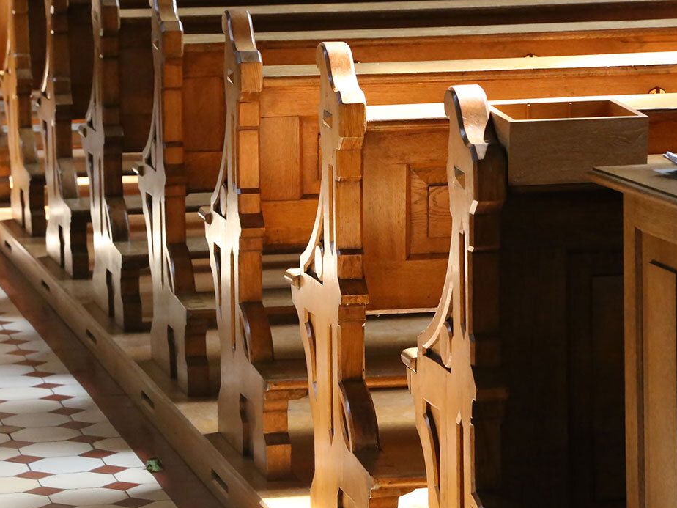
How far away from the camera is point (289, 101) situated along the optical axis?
725cm

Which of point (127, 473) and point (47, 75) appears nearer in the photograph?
point (127, 473)

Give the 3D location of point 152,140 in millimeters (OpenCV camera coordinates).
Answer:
(-619, -377, 8937)

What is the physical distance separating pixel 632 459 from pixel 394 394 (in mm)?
3540

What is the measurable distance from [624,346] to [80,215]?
7075 millimetres

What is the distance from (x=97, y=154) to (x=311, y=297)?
4.07m

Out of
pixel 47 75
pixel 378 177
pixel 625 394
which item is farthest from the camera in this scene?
pixel 47 75

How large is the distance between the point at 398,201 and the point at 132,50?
13.2 feet

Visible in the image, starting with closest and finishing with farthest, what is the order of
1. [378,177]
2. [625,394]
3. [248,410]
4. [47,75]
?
[625,394] → [378,177] → [248,410] → [47,75]

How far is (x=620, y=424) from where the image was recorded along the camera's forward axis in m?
4.99

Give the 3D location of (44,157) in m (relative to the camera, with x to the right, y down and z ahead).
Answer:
(-1.44, -0.47, 13.17)

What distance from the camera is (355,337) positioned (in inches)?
236

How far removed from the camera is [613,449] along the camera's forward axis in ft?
16.4

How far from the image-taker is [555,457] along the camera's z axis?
4.95 meters

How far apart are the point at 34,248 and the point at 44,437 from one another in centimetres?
398

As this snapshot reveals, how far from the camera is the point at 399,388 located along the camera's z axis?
26.0 ft

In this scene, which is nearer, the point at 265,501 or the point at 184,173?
the point at 265,501

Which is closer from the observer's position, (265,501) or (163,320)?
(265,501)

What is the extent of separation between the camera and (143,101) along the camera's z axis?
10109 mm

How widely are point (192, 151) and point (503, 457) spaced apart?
4.08 metres

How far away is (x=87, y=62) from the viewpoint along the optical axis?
1158cm

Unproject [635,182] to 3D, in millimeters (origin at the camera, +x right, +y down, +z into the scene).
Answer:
(426, -102, 3859)

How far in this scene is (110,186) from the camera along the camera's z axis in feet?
33.6
